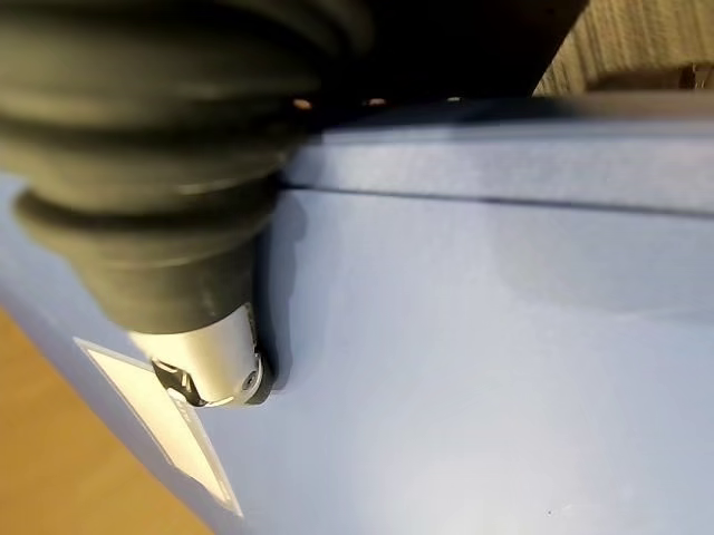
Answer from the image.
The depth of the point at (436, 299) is 8 cm.
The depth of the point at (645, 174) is 4 cm.
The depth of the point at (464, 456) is 11 cm.
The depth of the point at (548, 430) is 8 cm.
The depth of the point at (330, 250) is 8 cm.
